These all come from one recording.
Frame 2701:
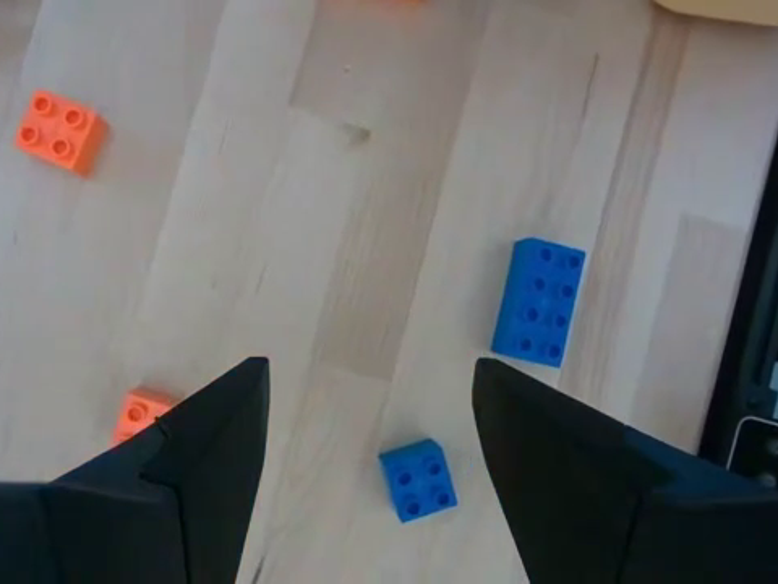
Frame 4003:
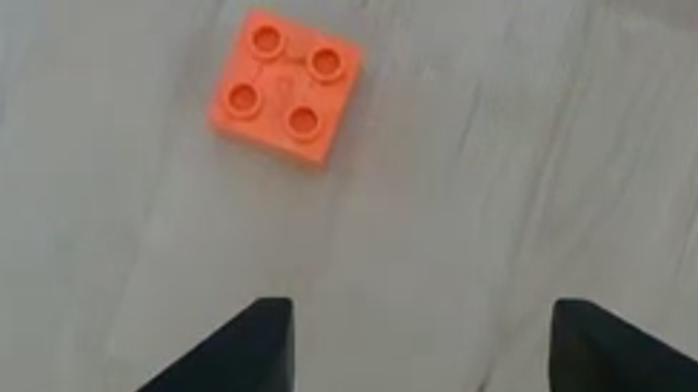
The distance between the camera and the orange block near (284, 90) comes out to 0.234 m.
